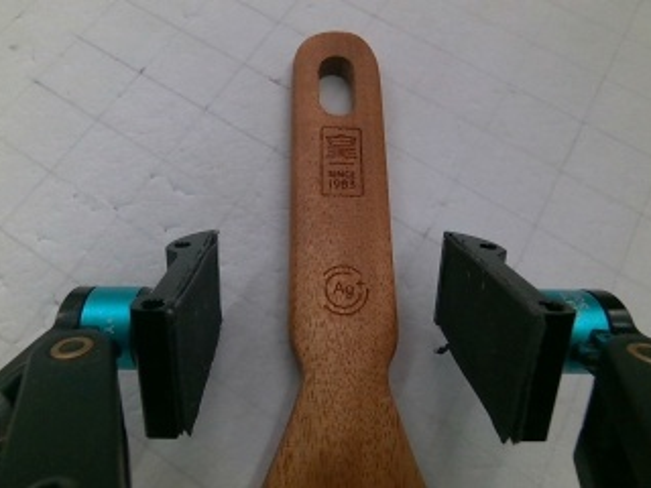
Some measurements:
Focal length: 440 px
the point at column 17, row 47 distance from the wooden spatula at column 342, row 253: 116 millimeters
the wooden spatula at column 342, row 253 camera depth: 108 millimeters
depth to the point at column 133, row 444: 95 millimeters
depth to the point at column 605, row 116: 140 millimeters
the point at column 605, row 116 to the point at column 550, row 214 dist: 40 millimeters
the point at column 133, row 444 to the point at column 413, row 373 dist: 67 millimeters
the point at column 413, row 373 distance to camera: 109 millimeters
